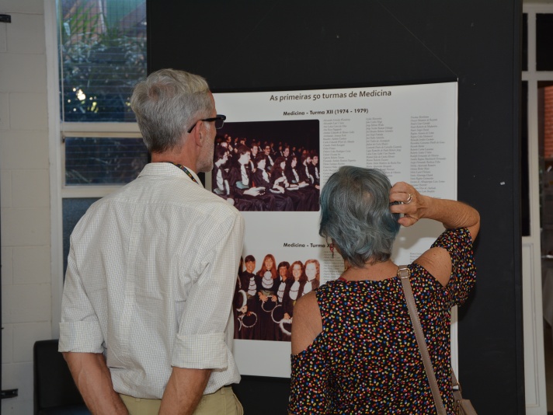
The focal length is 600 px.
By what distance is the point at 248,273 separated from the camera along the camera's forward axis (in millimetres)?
2652

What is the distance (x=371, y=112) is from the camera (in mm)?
2479

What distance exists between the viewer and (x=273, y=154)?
8.57 ft

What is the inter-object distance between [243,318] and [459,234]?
1205 millimetres

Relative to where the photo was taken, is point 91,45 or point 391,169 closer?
point 391,169

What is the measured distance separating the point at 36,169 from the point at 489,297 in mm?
2577

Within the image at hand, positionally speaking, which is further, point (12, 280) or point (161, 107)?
point (12, 280)

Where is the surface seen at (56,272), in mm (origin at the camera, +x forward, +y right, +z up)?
(3566, -1319, -389)

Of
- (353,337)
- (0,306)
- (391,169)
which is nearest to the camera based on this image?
(353,337)

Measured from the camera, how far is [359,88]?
8.20ft

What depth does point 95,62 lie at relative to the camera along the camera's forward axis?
370cm

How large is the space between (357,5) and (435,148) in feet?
2.26

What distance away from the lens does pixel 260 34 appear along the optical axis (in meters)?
2.63

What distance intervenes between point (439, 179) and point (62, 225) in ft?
7.51

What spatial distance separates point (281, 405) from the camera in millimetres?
2666

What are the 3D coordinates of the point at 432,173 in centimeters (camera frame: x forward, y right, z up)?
(243, 63, 14)

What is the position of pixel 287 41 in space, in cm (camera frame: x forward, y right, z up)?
(260, 5, 72)

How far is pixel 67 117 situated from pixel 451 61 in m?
2.33

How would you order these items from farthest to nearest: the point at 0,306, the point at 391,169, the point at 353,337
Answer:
the point at 0,306 > the point at 391,169 > the point at 353,337

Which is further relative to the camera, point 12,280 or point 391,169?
point 12,280

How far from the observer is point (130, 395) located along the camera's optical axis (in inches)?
64.0

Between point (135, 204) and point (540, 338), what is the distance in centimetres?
335

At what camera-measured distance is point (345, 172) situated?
156 centimetres
